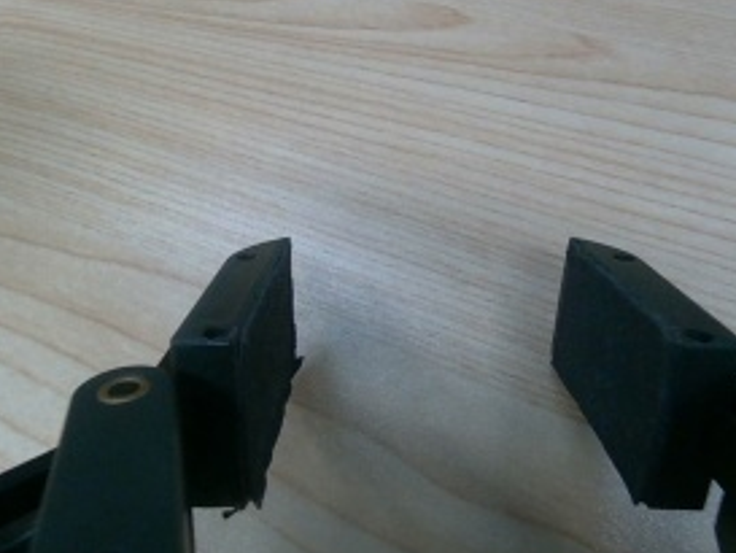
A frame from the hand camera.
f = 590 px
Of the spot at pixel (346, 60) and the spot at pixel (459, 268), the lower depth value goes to the spot at pixel (459, 268).
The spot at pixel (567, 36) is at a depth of fifteen centimetres.
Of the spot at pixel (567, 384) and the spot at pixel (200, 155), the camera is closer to the spot at pixel (567, 384).
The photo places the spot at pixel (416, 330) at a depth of twelve centimetres.
